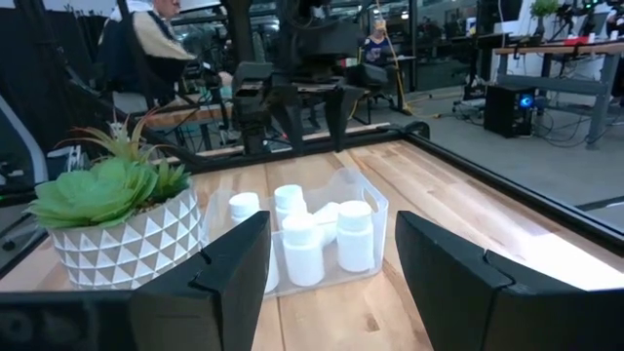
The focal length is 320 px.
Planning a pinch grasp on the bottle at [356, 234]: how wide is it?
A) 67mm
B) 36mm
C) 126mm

B) 36mm

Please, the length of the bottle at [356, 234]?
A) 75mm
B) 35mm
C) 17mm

A) 75mm

